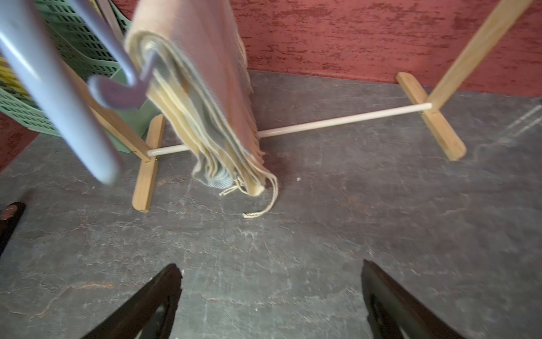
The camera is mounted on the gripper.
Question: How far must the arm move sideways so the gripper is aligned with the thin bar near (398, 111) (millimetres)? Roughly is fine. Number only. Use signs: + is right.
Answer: +262

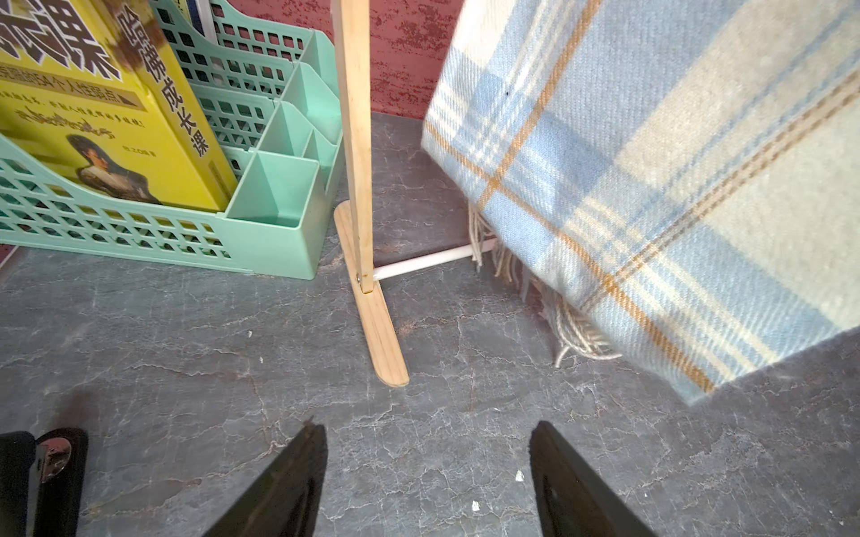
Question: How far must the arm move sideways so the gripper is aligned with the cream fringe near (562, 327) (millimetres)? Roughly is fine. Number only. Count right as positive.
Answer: +135

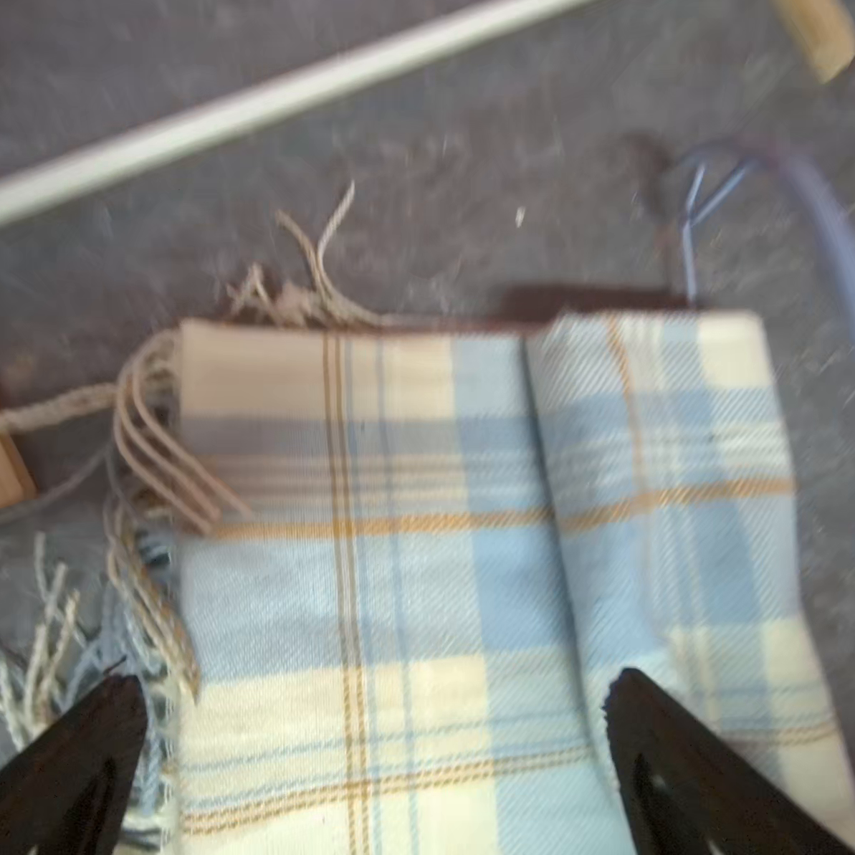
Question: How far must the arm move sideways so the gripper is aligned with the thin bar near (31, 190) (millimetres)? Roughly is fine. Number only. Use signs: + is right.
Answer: -151

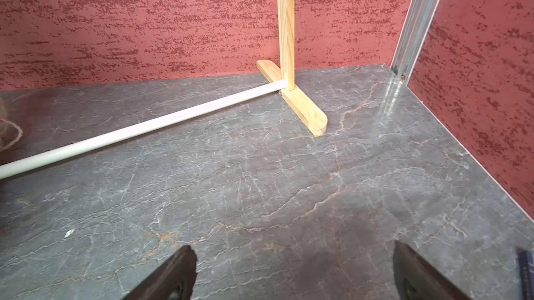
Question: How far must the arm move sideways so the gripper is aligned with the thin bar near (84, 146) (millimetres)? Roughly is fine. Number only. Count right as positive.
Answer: -253

